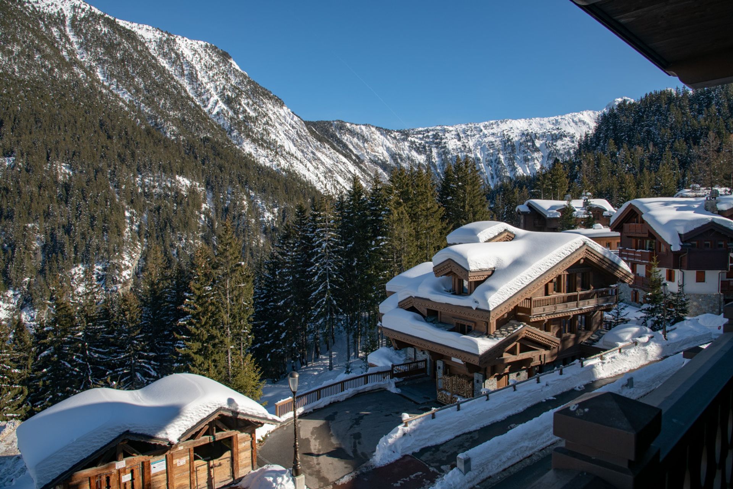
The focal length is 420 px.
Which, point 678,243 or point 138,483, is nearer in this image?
point 138,483

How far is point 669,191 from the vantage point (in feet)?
239

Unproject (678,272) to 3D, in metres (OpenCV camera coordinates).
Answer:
(25.36, 2.31, 33.91)

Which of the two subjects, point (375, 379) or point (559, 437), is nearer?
point (559, 437)

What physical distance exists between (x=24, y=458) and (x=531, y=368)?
21.9 meters

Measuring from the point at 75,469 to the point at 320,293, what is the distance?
26119 mm

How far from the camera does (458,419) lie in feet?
56.2

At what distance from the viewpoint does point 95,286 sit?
2041 inches

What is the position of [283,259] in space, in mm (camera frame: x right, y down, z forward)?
(-8417, 1490, 42344)

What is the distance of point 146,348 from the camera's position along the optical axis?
40.8 metres

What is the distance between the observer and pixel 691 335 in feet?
82.4

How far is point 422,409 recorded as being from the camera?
824 inches

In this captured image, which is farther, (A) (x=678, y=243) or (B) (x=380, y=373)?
(A) (x=678, y=243)

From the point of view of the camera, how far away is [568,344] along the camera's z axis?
24453 mm

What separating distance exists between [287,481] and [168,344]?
3372 centimetres

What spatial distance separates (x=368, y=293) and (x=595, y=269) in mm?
17914

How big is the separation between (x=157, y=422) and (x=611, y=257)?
23273 millimetres

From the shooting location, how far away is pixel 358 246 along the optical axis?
37.7m

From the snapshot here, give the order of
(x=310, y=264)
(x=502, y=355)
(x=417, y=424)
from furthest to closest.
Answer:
1. (x=310, y=264)
2. (x=502, y=355)
3. (x=417, y=424)

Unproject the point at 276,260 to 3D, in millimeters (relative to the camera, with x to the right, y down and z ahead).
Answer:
(-9679, 1739, 44781)

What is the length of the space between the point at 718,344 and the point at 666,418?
5.67 feet

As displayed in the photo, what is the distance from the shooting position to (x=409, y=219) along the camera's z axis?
3934 cm

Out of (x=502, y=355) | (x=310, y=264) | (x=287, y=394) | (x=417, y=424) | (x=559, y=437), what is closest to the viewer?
(x=559, y=437)
